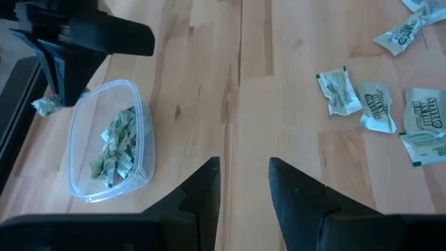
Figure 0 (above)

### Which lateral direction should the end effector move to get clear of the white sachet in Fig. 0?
left

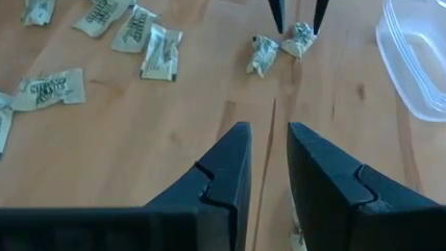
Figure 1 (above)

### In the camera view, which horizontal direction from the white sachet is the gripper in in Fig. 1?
right

